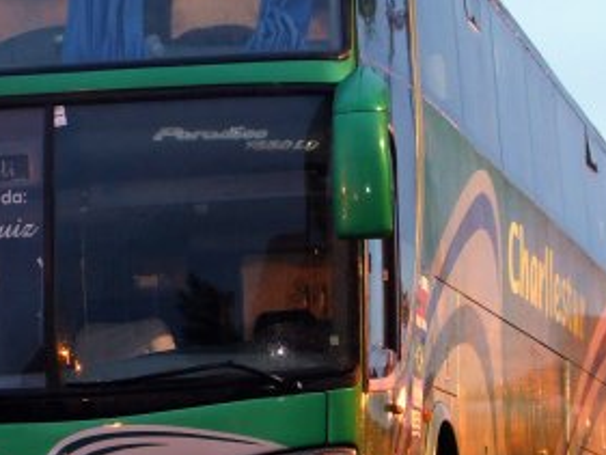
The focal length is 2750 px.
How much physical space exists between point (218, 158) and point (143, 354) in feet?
3.31

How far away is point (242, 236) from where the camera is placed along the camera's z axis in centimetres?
1318

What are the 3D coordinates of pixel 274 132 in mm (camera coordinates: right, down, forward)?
(-135, -457, 13251)

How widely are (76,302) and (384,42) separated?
2122 millimetres

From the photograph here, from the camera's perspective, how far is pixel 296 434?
12978mm

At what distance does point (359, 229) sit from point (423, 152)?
2056 mm

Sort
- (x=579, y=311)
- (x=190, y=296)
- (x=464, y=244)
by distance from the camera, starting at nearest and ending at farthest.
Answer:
(x=190, y=296)
(x=464, y=244)
(x=579, y=311)

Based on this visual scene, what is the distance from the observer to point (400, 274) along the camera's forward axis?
13634mm

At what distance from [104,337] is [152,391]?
0.37 metres

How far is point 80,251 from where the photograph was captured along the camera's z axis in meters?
13.2

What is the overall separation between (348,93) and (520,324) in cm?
521

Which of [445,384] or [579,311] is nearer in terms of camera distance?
[445,384]

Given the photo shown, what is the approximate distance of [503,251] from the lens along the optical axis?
17226mm

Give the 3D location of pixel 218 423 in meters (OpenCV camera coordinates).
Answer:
(-0.40, 0.93, 12.98)

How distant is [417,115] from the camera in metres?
14.5

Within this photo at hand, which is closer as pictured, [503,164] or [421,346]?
[421,346]

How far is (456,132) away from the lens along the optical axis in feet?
51.5

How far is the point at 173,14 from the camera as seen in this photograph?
13.5 meters

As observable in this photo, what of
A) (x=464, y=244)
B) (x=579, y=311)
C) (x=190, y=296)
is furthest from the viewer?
(x=579, y=311)

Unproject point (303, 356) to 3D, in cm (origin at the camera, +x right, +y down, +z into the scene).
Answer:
(0, 62, 1308)

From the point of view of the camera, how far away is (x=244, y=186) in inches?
520

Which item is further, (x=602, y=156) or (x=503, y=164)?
(x=602, y=156)

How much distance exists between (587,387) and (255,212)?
8.57 metres
